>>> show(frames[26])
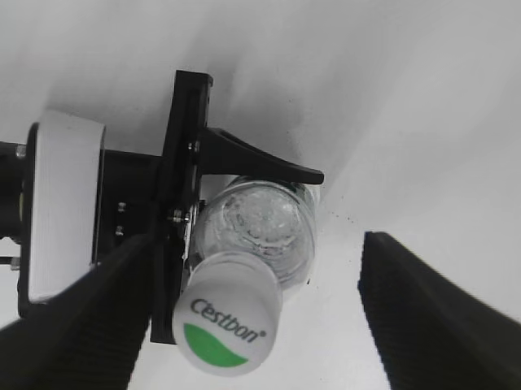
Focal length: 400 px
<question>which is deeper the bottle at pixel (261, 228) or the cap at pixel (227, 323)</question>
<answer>bottle</answer>
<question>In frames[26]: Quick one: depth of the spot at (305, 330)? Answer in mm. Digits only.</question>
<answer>305</answer>
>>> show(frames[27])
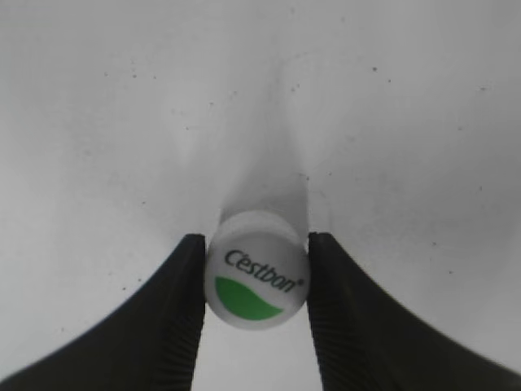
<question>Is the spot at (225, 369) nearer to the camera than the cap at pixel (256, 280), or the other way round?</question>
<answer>cap at pixel (256, 280)</answer>
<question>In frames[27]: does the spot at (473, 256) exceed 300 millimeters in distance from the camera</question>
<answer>No</answer>
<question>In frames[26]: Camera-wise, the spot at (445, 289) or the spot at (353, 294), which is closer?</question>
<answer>spot at (445, 289)</answer>
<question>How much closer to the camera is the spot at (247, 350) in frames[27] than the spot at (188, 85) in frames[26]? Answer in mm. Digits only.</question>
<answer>92</answer>
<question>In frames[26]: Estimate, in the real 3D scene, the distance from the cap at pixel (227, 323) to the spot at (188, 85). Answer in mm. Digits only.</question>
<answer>144</answer>
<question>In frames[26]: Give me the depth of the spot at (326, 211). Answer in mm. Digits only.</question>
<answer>285</answer>
